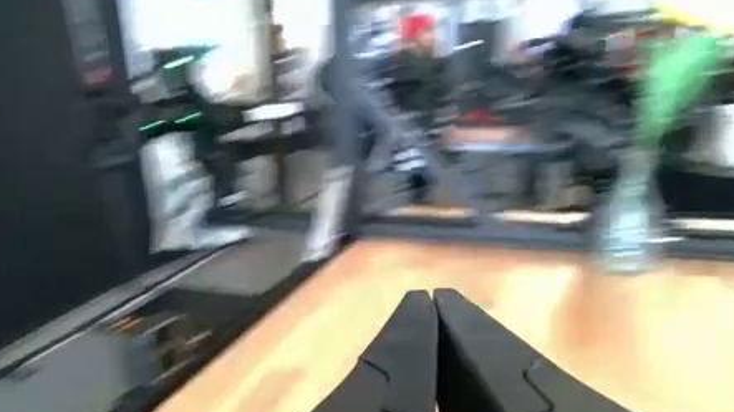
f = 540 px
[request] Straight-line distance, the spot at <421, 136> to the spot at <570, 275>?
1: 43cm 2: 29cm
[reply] 2
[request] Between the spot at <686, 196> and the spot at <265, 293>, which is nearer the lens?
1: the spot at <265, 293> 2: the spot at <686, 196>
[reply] 1
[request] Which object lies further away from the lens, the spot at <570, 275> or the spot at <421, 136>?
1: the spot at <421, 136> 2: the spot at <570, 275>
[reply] 1
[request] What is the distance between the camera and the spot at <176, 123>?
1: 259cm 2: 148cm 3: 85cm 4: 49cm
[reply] 3
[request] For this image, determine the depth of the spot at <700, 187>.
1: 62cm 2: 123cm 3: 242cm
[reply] 3
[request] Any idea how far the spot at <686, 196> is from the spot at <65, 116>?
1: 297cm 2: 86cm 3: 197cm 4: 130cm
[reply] 1
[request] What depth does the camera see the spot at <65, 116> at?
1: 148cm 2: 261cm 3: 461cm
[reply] 2
